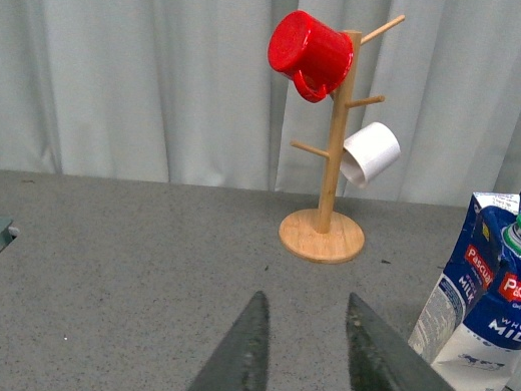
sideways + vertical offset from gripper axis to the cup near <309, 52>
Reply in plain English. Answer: The move is 0.036 m to the right and 0.021 m up.
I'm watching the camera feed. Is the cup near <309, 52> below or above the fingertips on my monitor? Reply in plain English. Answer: In the frame, the cup near <309, 52> is above the fingertips.
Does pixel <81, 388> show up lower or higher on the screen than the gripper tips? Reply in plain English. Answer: Pixel <81, 388> is lower in the image.
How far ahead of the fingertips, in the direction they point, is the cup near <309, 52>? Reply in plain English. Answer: 0.372 m.
